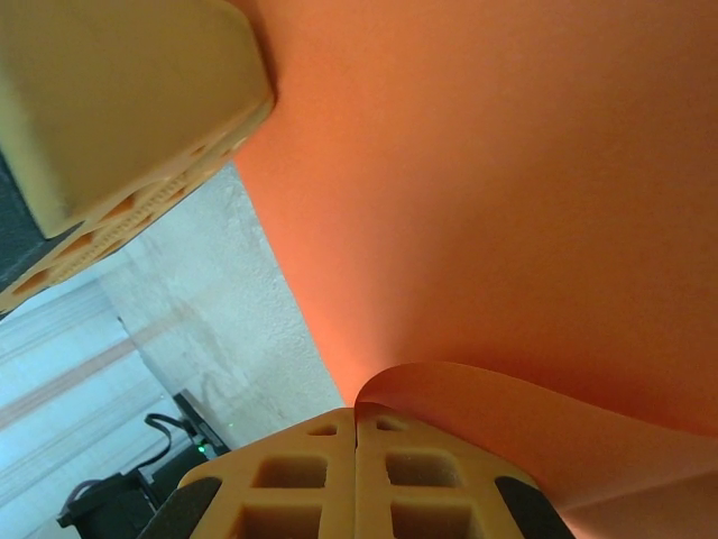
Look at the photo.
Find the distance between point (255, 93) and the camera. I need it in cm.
7 cm
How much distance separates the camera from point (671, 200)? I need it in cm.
4 cm
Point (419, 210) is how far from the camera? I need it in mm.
66 mm
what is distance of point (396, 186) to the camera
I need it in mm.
67 mm
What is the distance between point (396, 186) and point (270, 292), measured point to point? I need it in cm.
7 cm
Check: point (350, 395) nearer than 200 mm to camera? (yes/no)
yes
